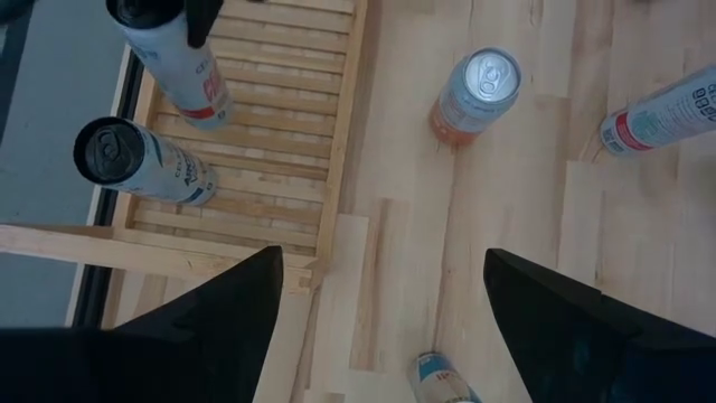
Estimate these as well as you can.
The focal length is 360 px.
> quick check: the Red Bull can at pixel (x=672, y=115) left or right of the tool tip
right
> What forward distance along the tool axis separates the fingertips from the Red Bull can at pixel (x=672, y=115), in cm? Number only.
25.9
